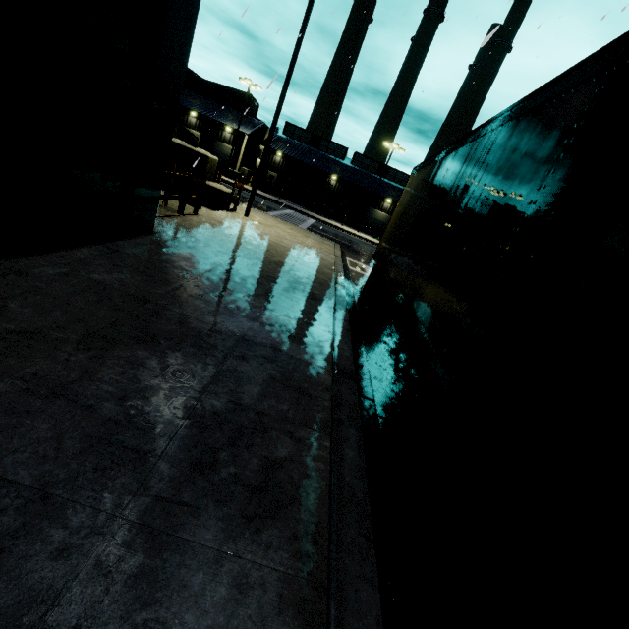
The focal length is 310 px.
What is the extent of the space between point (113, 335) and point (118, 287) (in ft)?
3.84

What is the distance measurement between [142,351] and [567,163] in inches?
154

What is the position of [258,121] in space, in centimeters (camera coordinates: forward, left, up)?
(4225, 746, 2594)

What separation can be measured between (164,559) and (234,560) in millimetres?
369

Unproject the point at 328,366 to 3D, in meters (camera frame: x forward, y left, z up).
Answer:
(4.28, -0.19, -0.70)

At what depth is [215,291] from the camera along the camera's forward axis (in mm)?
5113

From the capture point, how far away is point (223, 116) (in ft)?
128

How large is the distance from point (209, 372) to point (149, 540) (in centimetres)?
161

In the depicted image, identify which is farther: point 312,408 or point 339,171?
point 339,171

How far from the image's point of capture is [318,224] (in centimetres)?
2927

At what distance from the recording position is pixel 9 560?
1427 mm

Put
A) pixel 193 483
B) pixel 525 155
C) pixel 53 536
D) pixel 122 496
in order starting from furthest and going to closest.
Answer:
pixel 525 155 > pixel 193 483 > pixel 122 496 > pixel 53 536

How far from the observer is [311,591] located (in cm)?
178

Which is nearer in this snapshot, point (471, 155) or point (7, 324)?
point (7, 324)

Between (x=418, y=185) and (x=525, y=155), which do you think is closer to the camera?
(x=525, y=155)

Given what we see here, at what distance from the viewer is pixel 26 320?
285 centimetres

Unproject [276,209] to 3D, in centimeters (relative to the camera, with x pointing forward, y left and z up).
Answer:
(2625, 316, 874)

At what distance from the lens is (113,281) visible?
162 inches

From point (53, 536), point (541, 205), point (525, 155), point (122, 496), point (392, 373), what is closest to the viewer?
point (53, 536)

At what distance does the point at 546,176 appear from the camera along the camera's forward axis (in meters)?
2.50

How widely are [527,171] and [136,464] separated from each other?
12.8 ft

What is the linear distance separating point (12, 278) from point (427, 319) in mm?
4577

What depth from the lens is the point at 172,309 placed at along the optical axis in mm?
4055
